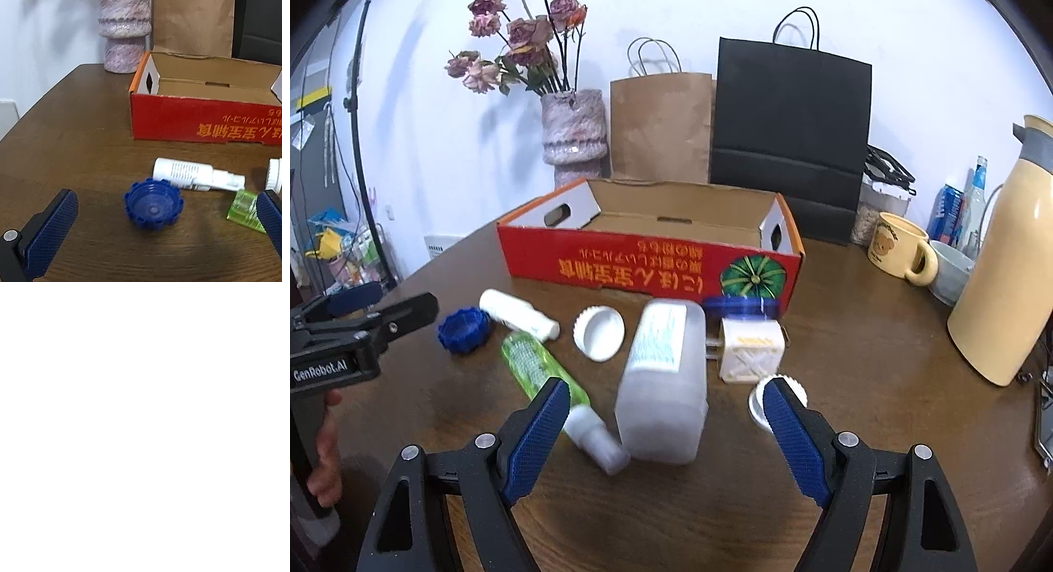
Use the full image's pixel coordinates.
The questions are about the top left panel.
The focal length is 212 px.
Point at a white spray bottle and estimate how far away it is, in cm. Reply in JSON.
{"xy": [195, 174], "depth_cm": 20.5}
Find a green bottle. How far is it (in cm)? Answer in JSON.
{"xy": [247, 210], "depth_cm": 16.8}
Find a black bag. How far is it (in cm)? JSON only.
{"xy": [281, 21], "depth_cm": 40.5}
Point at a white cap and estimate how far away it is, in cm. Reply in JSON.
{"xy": [275, 172], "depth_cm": 20.0}
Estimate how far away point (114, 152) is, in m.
0.264
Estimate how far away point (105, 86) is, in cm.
44.0
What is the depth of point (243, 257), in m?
0.153
